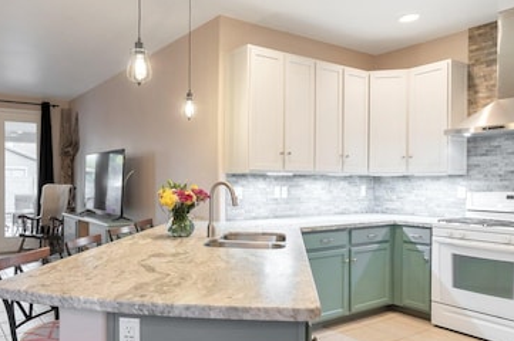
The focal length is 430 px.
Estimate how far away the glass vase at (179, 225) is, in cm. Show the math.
Opposite edges: (167, 226), (195, 226)
Actual span ≈ 18.4 cm
Apparent span = 195 - 167 = 28 px
Distance = focal length * actual span / apparent span = 430 * 18.4 / 28 = 282.6 cm
